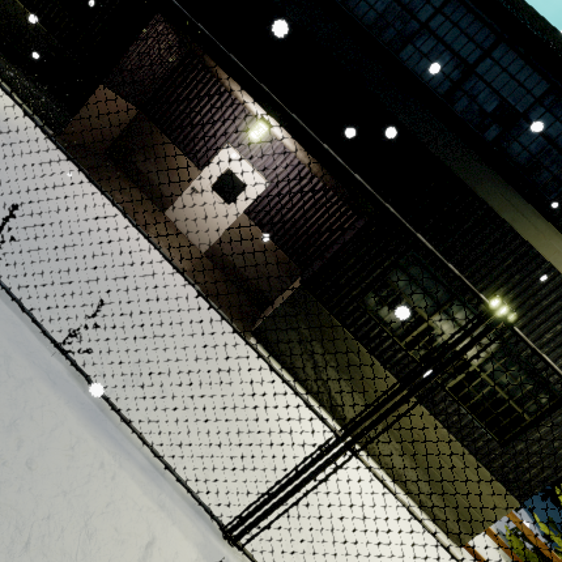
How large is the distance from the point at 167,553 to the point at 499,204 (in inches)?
307

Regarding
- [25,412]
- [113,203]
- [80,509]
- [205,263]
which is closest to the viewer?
[80,509]

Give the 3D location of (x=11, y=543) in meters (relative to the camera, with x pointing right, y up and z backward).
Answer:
(-1.60, -1.55, -2.36)

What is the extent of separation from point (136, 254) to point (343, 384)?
4.90m

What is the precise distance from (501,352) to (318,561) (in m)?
5.71

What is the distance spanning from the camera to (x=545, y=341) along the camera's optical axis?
8.45 m

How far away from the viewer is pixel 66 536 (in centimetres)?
265

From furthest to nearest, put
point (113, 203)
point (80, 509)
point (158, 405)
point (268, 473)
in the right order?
point (268, 473)
point (158, 405)
point (113, 203)
point (80, 509)

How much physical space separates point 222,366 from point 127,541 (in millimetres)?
3646

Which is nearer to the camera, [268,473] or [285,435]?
[268,473]

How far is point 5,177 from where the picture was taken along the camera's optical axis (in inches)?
217

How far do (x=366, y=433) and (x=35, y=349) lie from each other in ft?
9.82

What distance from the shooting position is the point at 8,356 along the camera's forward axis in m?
3.29

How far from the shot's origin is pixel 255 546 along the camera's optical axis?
4115 millimetres

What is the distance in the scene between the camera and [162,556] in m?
3.16

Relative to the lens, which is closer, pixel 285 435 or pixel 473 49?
pixel 285 435

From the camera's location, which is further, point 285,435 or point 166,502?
point 285,435

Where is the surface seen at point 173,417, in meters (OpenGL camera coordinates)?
(-1.21, -1.49, -4.54)

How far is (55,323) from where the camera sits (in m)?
4.08

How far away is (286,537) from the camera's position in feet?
15.2

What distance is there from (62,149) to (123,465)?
2.84 m

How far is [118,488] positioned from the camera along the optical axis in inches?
129

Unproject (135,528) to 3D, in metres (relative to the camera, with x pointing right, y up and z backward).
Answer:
(-1.12, -1.87, -3.13)
